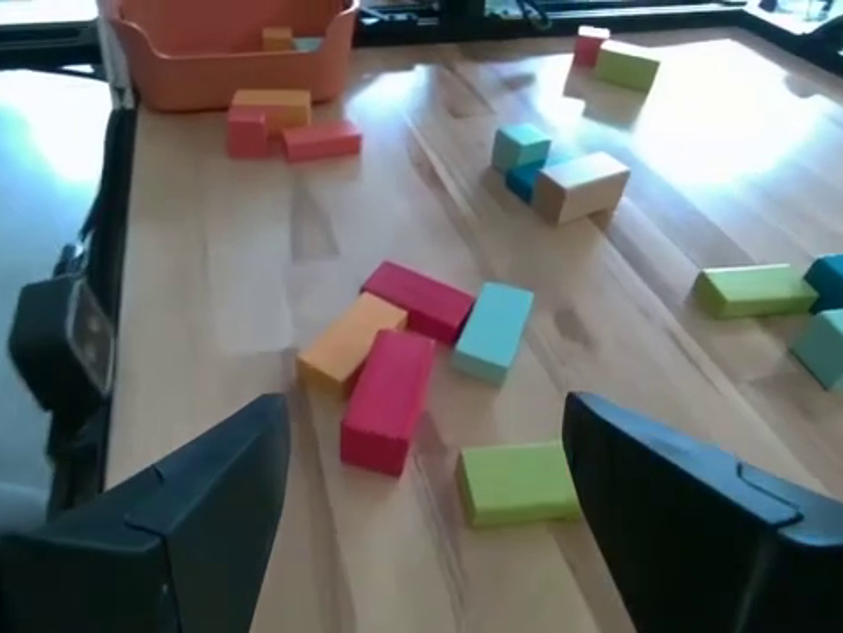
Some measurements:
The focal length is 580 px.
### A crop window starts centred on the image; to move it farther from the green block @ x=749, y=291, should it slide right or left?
Left

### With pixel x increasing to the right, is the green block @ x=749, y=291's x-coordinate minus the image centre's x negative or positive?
Positive

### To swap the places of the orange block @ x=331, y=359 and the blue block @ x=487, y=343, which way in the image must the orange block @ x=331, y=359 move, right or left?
Right

